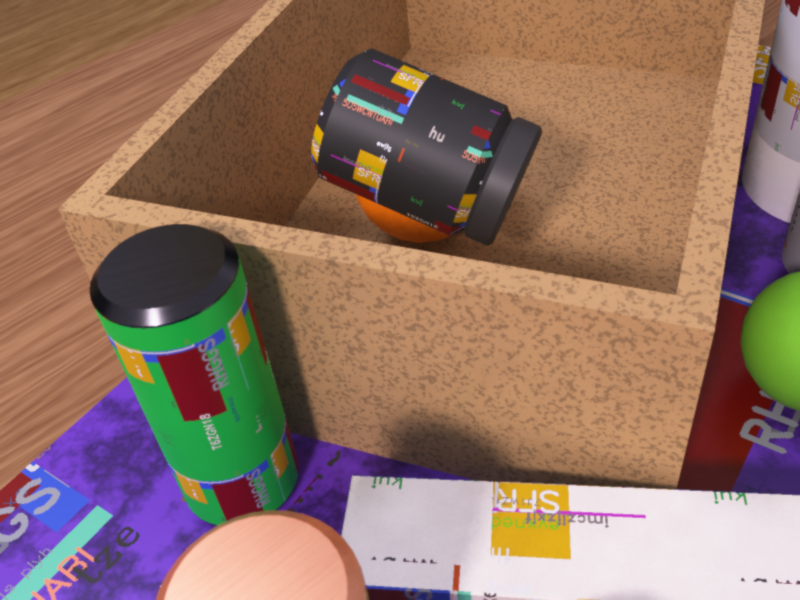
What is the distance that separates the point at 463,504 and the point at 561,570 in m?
0.045

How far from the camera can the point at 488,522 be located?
0.325 metres

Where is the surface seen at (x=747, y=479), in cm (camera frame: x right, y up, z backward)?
(15.1, -7.8, -37.0)

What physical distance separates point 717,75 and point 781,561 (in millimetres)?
396

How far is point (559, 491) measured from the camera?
33.2 centimetres

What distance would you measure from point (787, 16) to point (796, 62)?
0.078ft

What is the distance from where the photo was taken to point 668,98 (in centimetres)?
58.5

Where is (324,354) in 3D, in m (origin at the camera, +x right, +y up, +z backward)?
(-0.032, -0.023, -0.357)

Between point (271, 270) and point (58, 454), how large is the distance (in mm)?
166

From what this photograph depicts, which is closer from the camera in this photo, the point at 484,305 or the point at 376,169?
the point at 484,305

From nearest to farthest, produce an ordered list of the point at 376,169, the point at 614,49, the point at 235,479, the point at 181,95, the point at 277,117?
1. the point at 235,479
2. the point at 376,169
3. the point at 181,95
4. the point at 277,117
5. the point at 614,49

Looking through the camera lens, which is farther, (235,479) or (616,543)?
(235,479)

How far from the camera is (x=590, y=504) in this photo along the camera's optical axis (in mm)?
326

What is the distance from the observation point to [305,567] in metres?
0.211

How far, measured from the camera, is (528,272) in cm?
30.1

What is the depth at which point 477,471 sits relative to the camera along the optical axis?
37.6 cm

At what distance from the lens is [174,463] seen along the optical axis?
346 millimetres
